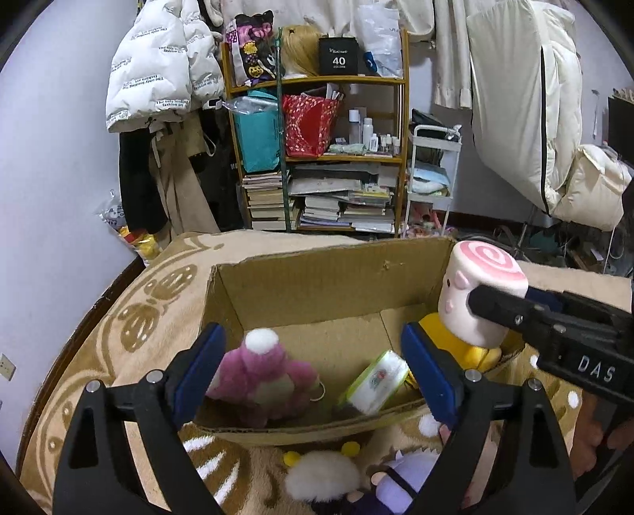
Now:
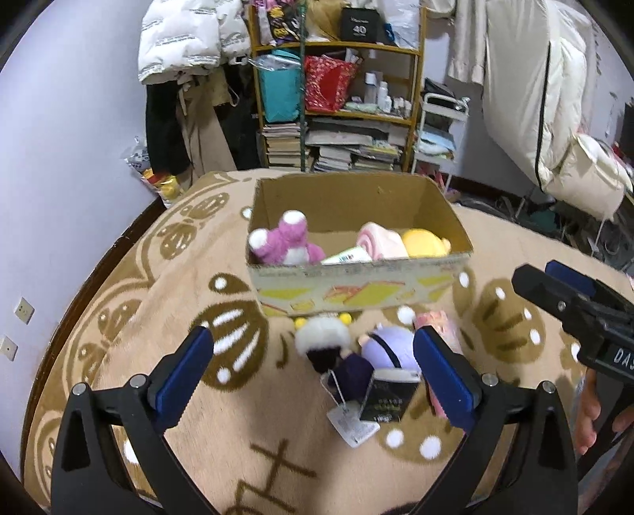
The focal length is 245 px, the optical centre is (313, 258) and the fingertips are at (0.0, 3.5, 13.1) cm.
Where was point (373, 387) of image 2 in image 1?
out of view
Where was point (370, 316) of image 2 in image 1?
[383, 437]
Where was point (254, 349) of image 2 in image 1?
[235, 483]
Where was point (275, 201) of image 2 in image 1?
[242, 293]
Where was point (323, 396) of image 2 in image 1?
out of view
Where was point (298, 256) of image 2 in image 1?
[276, 387]
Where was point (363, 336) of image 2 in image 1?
[377, 472]
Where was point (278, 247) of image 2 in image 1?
[243, 386]
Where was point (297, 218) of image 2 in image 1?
[266, 345]
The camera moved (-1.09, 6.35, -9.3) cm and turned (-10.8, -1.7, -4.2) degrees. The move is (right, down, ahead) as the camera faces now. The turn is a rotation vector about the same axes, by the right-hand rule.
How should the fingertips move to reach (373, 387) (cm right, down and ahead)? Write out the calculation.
Match in image 1: out of view, so can't triangulate
Depth ~ 19.9 cm
Right of the camera ~ 5.5 cm
Down from the camera ~ 11.9 cm
From the fingertips = (right, down, depth) - fingertips = (5.5, 11.9, 19.9) - (0.0, 3.5, 13.1) = (5.5, 8.4, 6.8) cm
Between the fingers? no
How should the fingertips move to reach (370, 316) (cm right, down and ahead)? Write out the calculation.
Match in image 1: (383, 437)
Lens distortion: too large to triangulate
Depth ~ 30.1 cm
Right of the camera ~ 7.3 cm
Down from the camera ~ 7.4 cm
From the fingertips = (right, down, depth) - fingertips = (7.3, 7.4, 30.1) - (0.0, 3.5, 13.1) = (7.3, 3.9, 17.0) cm
Between the fingers? no
